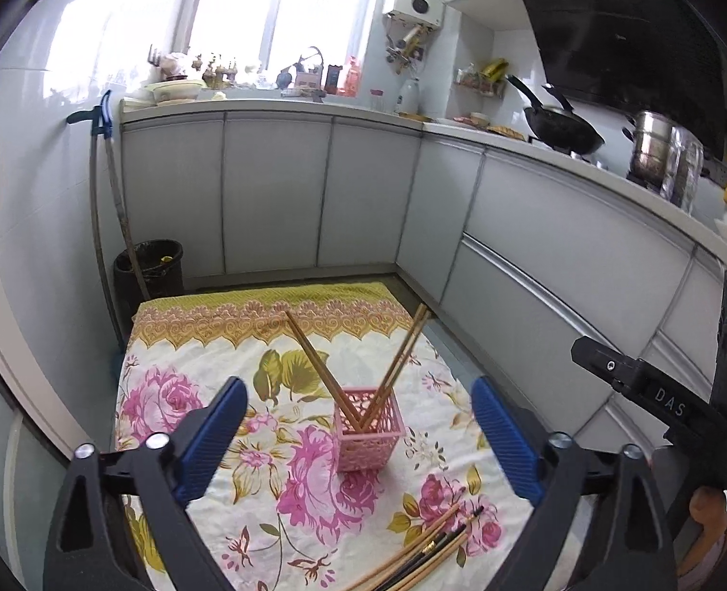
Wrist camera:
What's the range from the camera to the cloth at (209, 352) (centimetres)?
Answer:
47.2 centimetres
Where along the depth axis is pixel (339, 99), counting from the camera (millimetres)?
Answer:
1384 millimetres
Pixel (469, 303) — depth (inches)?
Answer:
40.2 inches
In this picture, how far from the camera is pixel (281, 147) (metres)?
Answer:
0.956 metres
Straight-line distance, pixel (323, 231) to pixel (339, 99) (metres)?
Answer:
0.844 metres
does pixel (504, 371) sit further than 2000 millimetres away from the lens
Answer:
no
